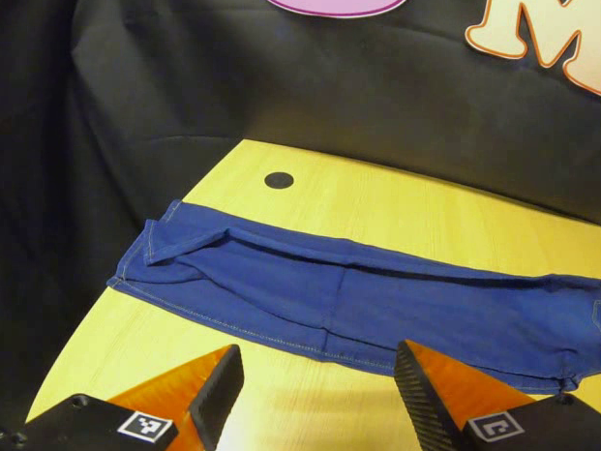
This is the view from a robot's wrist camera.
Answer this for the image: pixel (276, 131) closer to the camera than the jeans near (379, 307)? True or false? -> false
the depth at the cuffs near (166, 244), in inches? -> The depth is 16.3 inches.
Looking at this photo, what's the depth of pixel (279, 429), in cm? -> Pixel (279, 429) sits about 24.9 centimetres away.
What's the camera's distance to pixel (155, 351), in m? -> Maybe 0.309 metres.
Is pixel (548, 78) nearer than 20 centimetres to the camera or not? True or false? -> false
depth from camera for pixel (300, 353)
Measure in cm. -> About 32.0 centimetres.
